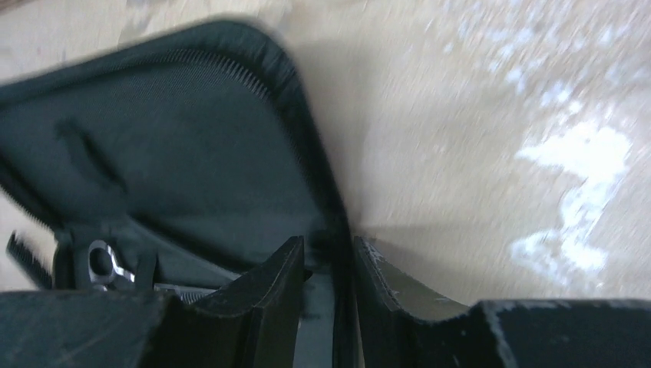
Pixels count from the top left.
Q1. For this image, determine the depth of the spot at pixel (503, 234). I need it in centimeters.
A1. Somewhere near 12.9 cm.

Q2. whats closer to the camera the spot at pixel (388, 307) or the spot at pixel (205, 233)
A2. The spot at pixel (388, 307), I think.

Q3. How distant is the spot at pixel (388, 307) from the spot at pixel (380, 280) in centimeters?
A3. I get 2.0 cm.

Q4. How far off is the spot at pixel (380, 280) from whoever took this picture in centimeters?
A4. Looks like 9.1 cm.

